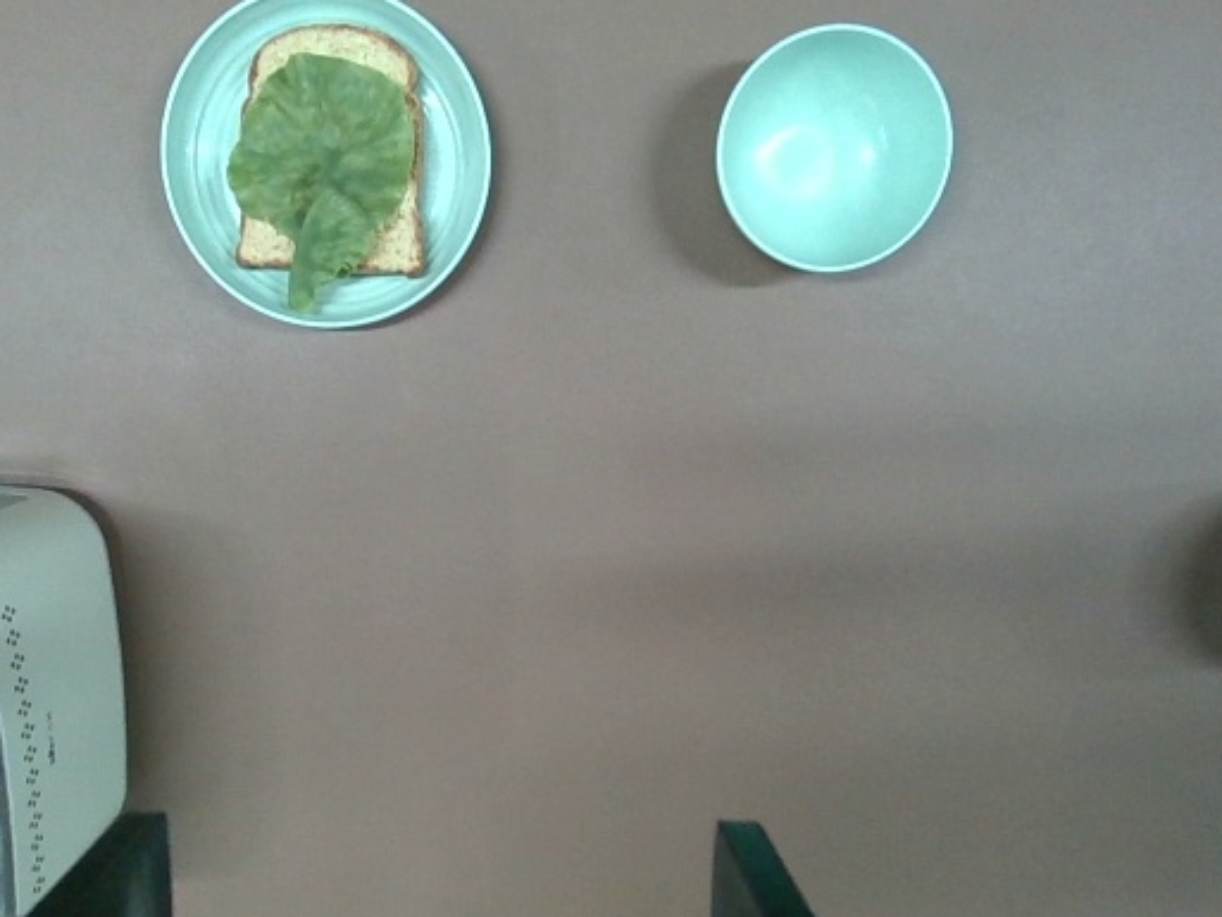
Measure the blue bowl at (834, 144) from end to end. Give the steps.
Real size ≈ 13.5 cm
Endpoints: (834, 25), (834, 270)
Apparent size = 270 - 25 = 245 px
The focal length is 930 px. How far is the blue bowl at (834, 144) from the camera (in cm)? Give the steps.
Distance from the camera = focal length × real size / apparent size = 930 × 13.5 / 245 = 51.2 cm
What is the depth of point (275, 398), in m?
0.60
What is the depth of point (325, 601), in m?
0.63
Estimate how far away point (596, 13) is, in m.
0.56
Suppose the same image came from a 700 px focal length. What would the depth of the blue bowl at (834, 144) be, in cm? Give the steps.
Distance from the camera = focal length × real size / apparent size = 700 × 13.5 / 245 = 38.6 cm
